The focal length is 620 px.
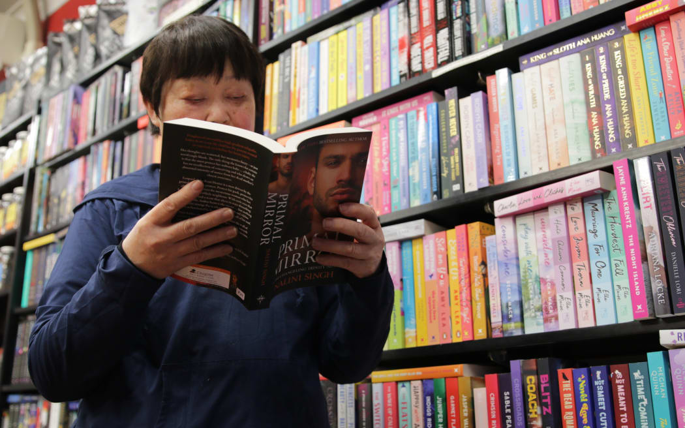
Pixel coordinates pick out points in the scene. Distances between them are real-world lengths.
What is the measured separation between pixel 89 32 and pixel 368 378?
216cm

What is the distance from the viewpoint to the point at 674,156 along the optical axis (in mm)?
1111

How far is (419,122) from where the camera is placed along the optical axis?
155 cm

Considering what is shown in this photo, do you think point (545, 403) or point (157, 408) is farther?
point (545, 403)

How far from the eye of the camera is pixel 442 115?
4.96 ft

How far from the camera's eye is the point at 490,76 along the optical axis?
148 cm

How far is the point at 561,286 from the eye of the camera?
1.21m

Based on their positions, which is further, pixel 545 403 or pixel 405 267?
pixel 405 267

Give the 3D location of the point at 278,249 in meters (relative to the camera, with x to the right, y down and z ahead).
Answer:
(-0.09, 0.05, 0.83)

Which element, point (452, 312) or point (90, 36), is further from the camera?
point (90, 36)

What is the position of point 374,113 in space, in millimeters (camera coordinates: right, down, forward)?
(86, -271, 1676)

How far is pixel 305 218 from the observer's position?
826mm

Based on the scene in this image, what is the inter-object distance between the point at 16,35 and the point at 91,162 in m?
1.73

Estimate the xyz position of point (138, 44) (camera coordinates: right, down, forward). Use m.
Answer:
(-0.82, -0.68, 2.48)

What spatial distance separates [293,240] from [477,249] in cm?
65

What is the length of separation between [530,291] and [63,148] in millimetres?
2178

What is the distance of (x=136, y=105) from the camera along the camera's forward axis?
2.44 metres

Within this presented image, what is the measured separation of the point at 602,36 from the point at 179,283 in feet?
3.24

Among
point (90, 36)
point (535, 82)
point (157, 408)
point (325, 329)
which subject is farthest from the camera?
point (90, 36)

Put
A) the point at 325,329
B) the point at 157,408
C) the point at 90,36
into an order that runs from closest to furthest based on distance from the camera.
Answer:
the point at 157,408
the point at 325,329
the point at 90,36

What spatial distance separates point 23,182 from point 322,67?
1.87 metres

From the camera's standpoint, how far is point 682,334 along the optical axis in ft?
3.38

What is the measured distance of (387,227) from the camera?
5.04 ft
